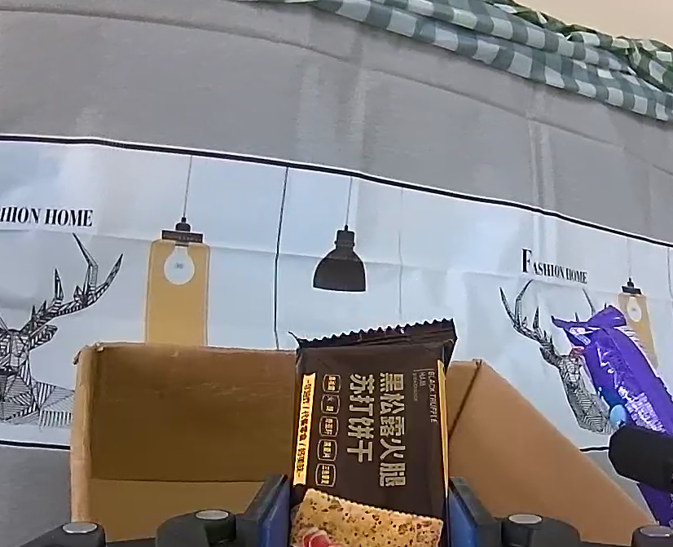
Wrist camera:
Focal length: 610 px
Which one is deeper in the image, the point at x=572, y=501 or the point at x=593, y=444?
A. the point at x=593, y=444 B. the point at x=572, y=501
A

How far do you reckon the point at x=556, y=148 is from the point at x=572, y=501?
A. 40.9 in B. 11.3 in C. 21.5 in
C

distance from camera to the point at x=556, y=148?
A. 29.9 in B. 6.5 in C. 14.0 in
A

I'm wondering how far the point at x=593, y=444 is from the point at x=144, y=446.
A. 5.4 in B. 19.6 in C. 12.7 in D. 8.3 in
B

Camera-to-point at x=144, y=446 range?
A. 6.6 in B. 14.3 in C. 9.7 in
B

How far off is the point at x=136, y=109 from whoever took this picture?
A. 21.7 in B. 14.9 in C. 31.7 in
A

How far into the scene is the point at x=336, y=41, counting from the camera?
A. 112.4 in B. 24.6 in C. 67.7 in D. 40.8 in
B

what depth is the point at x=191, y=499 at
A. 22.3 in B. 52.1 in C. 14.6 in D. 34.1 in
C

